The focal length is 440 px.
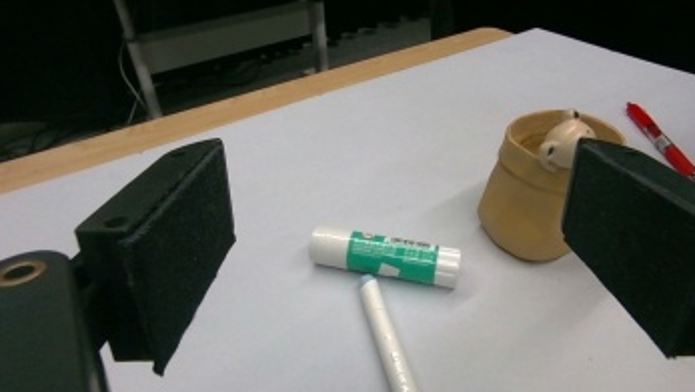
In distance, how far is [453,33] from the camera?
5.085 feet

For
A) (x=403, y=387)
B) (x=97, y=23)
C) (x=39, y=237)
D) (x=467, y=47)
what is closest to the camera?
(x=403, y=387)

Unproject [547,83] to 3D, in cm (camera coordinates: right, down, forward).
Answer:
(24.2, -13.7, 50.8)

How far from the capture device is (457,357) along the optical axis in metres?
0.240

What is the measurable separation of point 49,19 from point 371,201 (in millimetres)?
1615

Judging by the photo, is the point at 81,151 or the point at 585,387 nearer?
the point at 585,387

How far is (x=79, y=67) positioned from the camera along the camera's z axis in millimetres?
1573

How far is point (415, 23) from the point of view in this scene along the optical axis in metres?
2.652

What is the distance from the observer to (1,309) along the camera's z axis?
2.37 inches

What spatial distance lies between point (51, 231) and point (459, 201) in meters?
0.315

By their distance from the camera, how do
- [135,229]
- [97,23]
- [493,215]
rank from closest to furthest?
[135,229]
[493,215]
[97,23]

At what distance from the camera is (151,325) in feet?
0.242

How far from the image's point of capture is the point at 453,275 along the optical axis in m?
0.264

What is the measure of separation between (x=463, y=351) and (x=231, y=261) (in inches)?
6.48

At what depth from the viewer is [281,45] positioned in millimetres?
2300

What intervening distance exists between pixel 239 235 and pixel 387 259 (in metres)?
0.119

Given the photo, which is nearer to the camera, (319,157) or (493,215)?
(493,215)

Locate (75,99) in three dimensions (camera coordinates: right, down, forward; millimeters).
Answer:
(-1010, -362, 1648)

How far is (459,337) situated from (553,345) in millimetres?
53

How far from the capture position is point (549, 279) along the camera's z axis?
0.279m

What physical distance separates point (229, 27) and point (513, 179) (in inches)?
66.12

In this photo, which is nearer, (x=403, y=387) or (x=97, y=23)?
(x=403, y=387)

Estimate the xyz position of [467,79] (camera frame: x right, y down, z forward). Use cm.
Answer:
(14.9, -14.4, 52.5)
